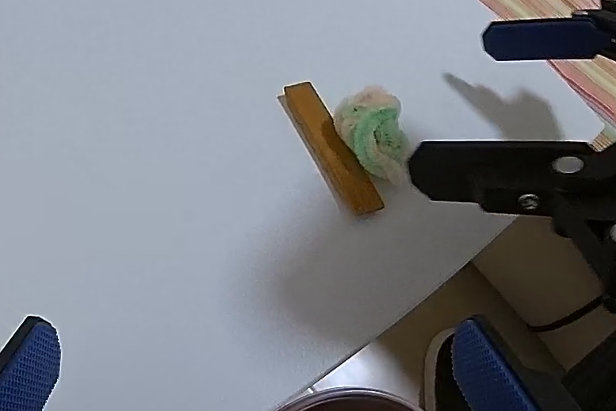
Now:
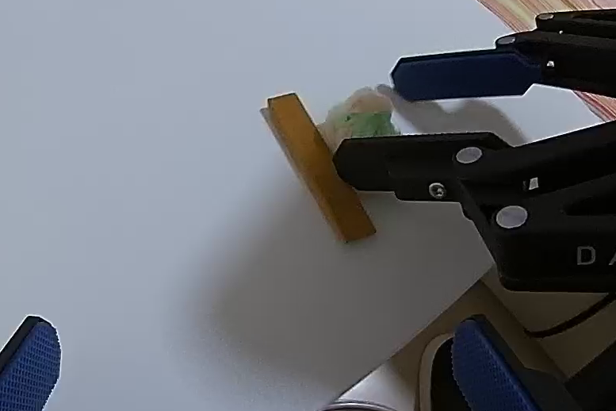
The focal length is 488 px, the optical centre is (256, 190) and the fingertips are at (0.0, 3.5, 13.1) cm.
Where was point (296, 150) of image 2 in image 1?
[312, 135]
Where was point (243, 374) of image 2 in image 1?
[254, 348]
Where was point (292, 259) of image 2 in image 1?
[306, 237]
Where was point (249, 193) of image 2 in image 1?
[266, 178]
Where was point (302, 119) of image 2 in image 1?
[317, 106]
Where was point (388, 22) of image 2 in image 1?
[395, 21]
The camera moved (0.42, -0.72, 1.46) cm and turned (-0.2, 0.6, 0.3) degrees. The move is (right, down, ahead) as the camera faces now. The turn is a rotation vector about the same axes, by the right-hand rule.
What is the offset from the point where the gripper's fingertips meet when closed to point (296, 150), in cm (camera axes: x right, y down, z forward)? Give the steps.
Match in image 1: (312, 135)
Lens distortion: small
Without the rotation = (312, 135) rotated by (0.2, -0.6, -0.3) degrees = (307, 133)
Shift in y = 133 - 150 = -17 px
Pixels from centre = 133 - 190 = -57 px
Depth = (focal length * move down - pixels from centre * move ahead) / shift = (488 * (-0.72) - (-57) * 1.46) / (-17) = (-351.36 - (-83.22)) / (-17) = -268.14 / (-17) = 15.8 cm
Right of the camera = (x - centre x) * depth / focal length = (296 - 256) * 15.8 / 488 = 1.3 cm
Down from the camera = (y - centre y) * depth / focal length = (150 - 190) * 15.8 / 488 = -1.3 cm
From the fingertips = (right, down, depth) - fingertips = (1.3, -1.3, 15.8) - (0.0, 3.5, 13.1) = (1.3, -4.8, 2.7) cm
Between the fingers? no
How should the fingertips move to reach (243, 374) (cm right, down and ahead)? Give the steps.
Match in image 1: (254, 348)
Lens distortion: too large to triangulate
Depth by eye ≈ 12.7 cm
Right of the camera ≈ -0.4 cm
Down from the camera ≈ 5.0 cm
From the fingertips = (right, down, depth) - fingertips = (-0.4, 5.0, 12.7) - (0.0, 3.5, 13.1) = (-0.4, 1.5, -0.4) cm
Between the fingers? maybe
